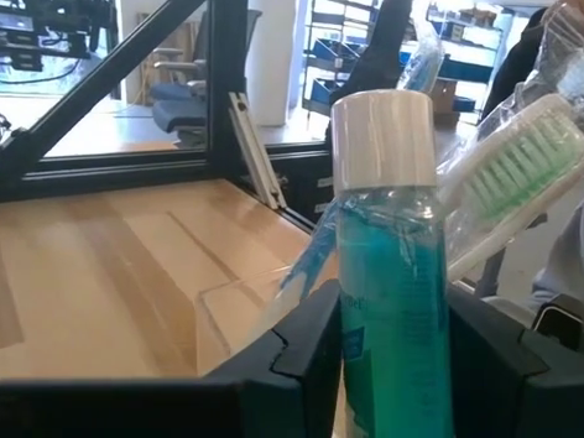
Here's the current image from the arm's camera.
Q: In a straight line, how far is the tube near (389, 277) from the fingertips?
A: The fingertips are 2.9 cm from the tube near (389, 277).
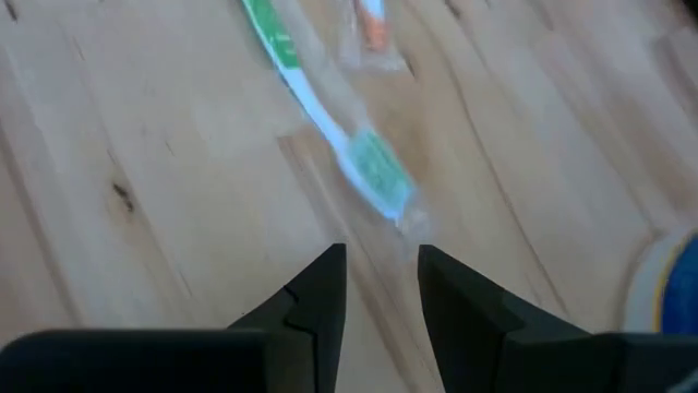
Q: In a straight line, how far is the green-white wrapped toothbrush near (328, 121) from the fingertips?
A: The fingertips are 5.6 cm from the green-white wrapped toothbrush near (328, 121).
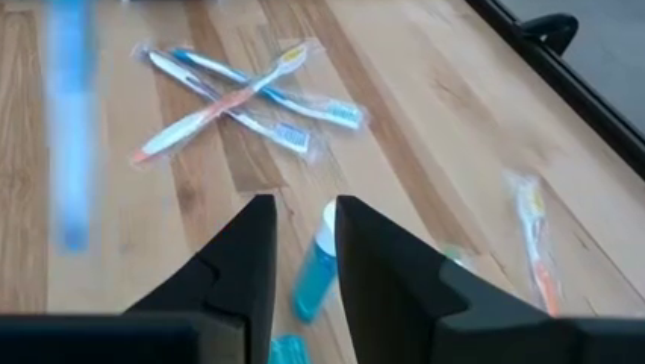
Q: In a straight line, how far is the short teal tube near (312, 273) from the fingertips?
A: The fingertips are 17.8 cm from the short teal tube near (312, 273).
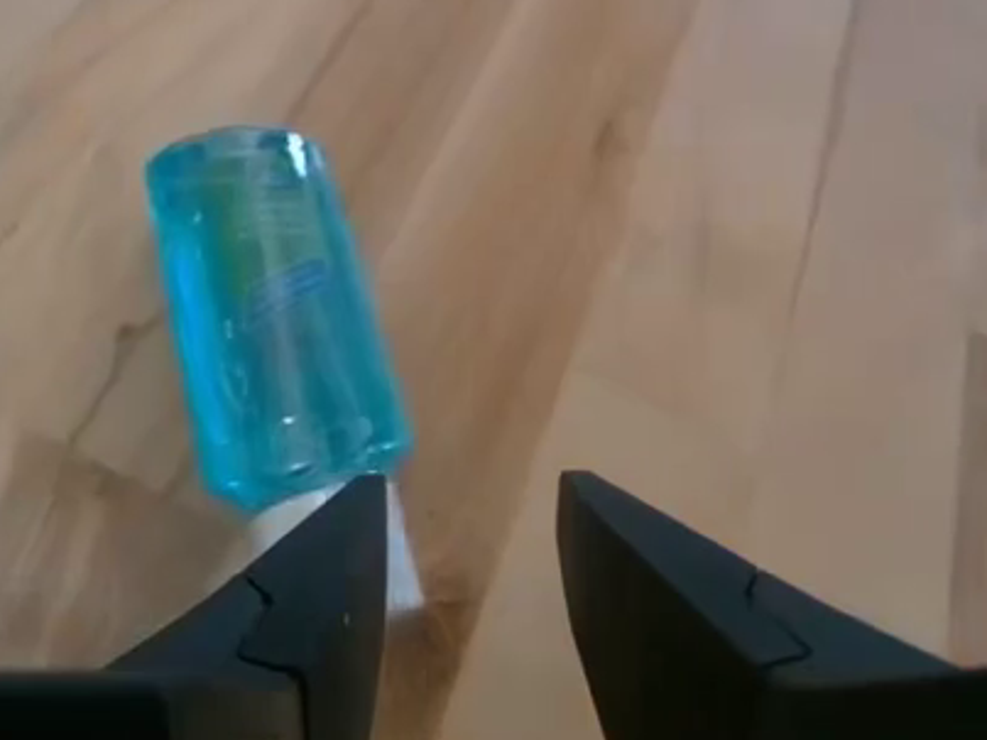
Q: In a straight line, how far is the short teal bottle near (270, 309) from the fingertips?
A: The fingertips are 4.7 cm from the short teal bottle near (270, 309).
